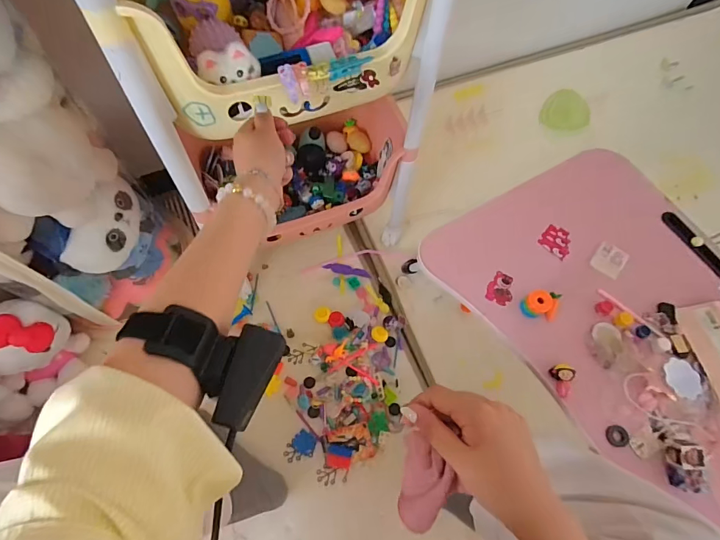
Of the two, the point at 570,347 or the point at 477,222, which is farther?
the point at 477,222

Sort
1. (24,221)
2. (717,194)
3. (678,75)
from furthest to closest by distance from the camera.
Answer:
(678,75) > (717,194) > (24,221)

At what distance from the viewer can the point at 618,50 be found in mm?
1180

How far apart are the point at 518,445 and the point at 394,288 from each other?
0.53 metres

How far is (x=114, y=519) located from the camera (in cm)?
18.1

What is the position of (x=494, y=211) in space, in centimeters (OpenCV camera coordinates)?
(20.0, -8.7, 61.9)

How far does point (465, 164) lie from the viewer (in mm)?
1072

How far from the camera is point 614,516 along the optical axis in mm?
369

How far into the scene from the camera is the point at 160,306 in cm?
26.8

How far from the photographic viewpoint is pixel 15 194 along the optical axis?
1.480ft

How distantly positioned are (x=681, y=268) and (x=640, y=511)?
36.3 cm

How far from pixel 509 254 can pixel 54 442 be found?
551 mm

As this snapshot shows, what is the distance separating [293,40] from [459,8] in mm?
514

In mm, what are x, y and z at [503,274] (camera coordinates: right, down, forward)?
(199, 6, 577)

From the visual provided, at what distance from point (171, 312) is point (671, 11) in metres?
1.56

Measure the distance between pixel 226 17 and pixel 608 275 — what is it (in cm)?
61.4

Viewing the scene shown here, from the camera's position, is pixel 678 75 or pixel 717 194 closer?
pixel 717 194

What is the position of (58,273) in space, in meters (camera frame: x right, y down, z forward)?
(-0.437, 0.006, 0.578)

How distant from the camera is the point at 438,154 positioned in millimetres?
1022

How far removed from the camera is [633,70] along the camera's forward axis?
1.14 m

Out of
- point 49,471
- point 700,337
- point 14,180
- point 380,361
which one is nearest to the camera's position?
point 49,471

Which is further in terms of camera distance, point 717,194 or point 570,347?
point 717,194

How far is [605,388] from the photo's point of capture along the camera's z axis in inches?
20.32
